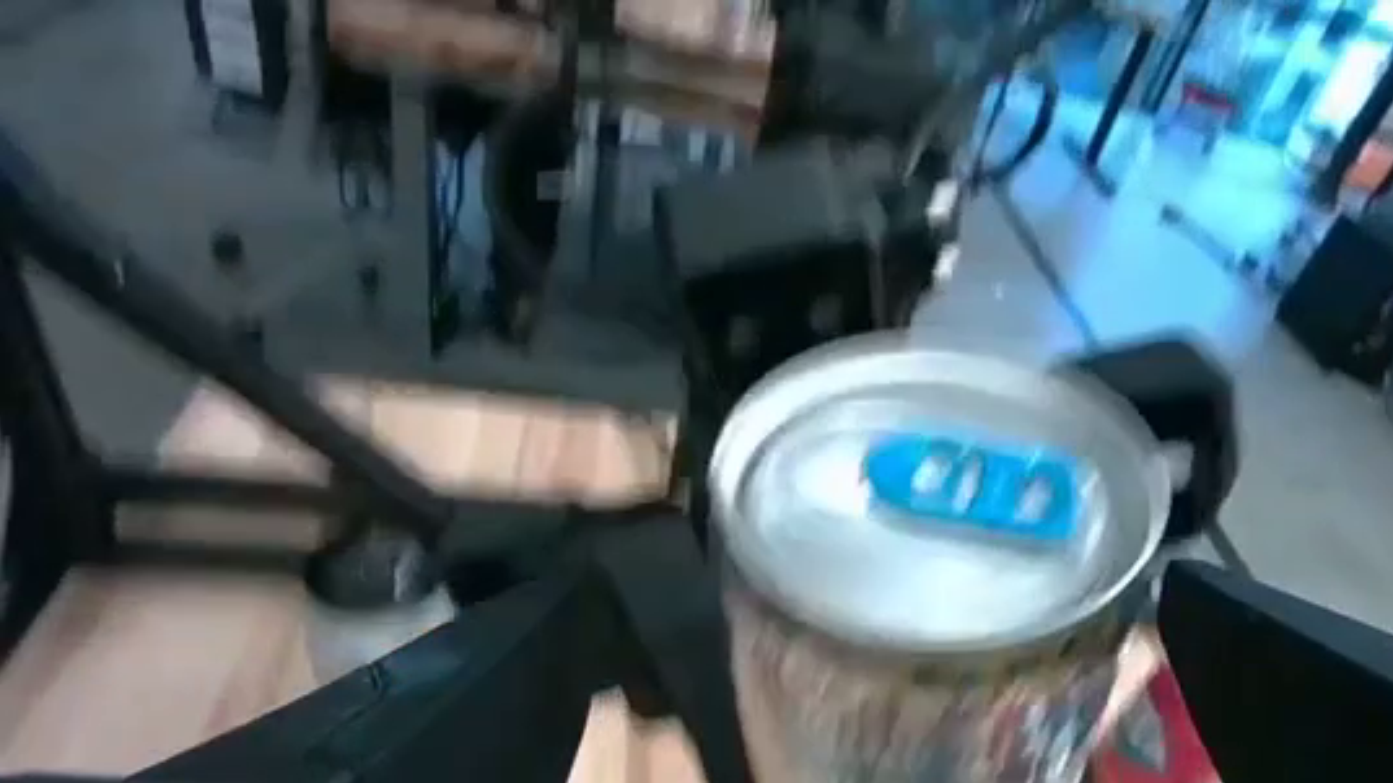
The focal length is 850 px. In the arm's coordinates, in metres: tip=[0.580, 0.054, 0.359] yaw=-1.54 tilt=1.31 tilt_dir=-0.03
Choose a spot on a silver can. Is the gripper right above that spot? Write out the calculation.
Silver can: at (940, 480)
Going straight down, the gripper lands at: (903, 603)
Error right in the picture ≈ -0.003 m
Error up in the picture ≈ -0.003 m
Picture right, in the arm's axes = (cos(yaw), sin(yaw)) = (cos(-1.54), sin(-1.54)) = (0.031, -1.000)
Picture up, in the arm's axes = (-sin(yaw), cos(yaw)) = (1.000, 0.031)
Move = error right * picture right + error up * picture up = -0.003 * (0.031, -1.000) + (-0.003) * (1.000, 0.031) = (-0.003, 0.003) m
New position = tip + move = (0.580, 0.054) + (-0.003, 0.003) = (0.577, 0.057) m
Distance to move = sqrt((-0.003)^2 + 0.003^2) = 0.004 m
Lined up (within 0.02 m)? 0.004 < 0.02, so yes
